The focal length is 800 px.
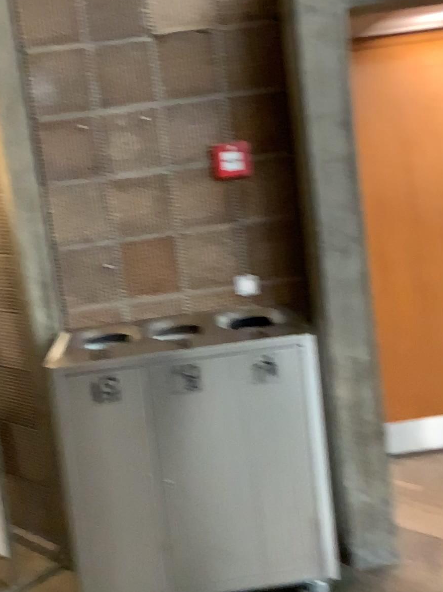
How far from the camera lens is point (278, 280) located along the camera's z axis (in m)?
3.26

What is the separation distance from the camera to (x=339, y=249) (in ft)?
9.59

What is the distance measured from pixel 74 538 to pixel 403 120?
8.13 feet

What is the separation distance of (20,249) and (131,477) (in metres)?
1.00

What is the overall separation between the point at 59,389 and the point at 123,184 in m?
0.92

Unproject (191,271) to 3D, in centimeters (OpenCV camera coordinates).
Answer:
(-12, -10, 324)

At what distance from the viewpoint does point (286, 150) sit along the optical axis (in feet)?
10.5

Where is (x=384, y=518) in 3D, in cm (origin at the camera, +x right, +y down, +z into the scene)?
(63, 86, 316)

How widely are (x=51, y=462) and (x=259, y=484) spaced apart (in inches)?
35.1

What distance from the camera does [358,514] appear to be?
3.09 meters

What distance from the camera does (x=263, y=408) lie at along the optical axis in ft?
8.99

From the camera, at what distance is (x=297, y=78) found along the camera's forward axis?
9.25 ft

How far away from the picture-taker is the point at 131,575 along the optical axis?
2.82 m

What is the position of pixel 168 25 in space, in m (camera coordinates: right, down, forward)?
(-0.20, -1.05, 3.07)

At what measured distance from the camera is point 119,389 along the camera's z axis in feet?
8.80

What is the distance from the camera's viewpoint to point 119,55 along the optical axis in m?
3.07

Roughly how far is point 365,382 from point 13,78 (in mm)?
1778
